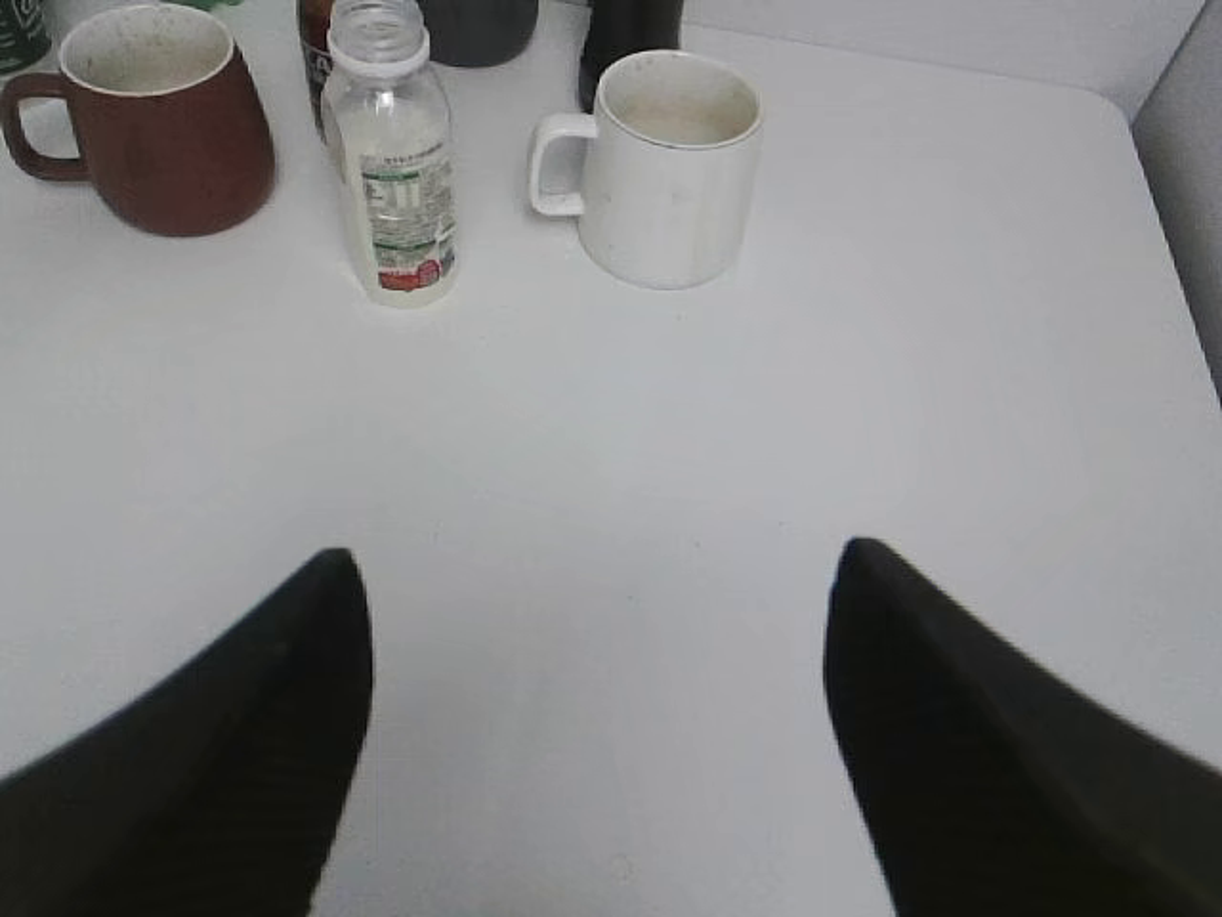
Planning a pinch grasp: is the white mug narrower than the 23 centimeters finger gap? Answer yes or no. yes
